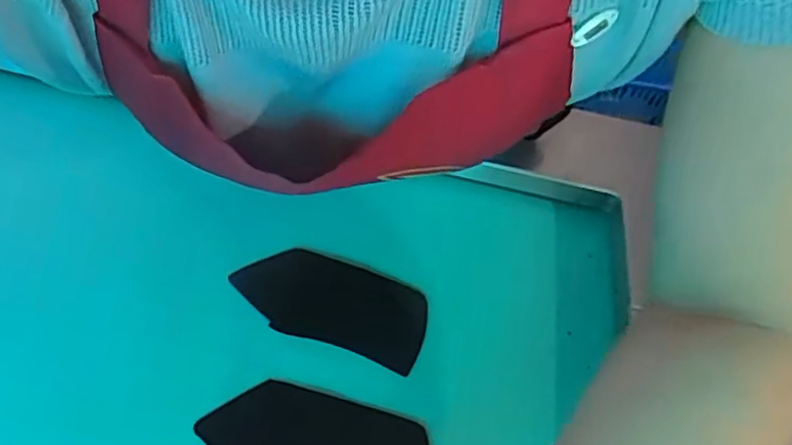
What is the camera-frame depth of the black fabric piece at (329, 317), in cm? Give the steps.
Edge pixels: (232, 272), (424, 340)
Actual span parallel to the image plane ≈ 13.8 cm
Span in the image = √((424 − 232)² + (340 − 272)²) = 204 px
Focal length ≈ 660 px
Distance = focal length × actual span / span in the image = 660 × 13.8 / 204 = 44.6 cm
